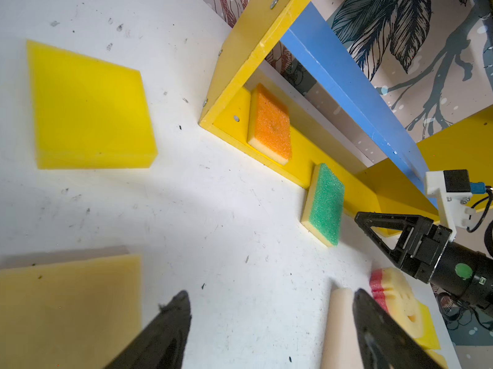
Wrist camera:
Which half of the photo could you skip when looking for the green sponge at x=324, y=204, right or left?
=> Left.
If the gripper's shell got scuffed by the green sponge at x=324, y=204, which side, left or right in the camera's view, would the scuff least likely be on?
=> Left.
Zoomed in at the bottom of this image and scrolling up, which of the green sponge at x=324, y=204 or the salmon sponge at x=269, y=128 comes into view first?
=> The green sponge.
